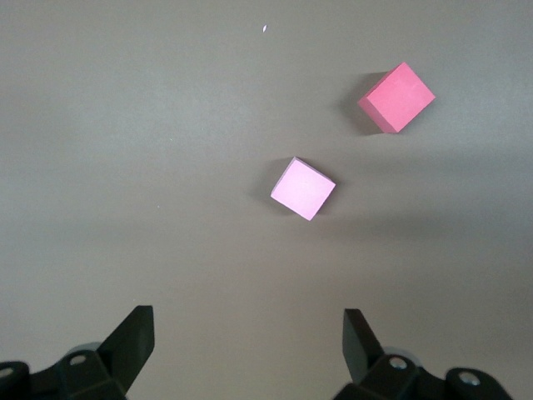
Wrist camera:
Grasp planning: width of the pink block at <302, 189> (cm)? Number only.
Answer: 7
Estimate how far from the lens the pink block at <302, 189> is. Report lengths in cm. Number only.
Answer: 43
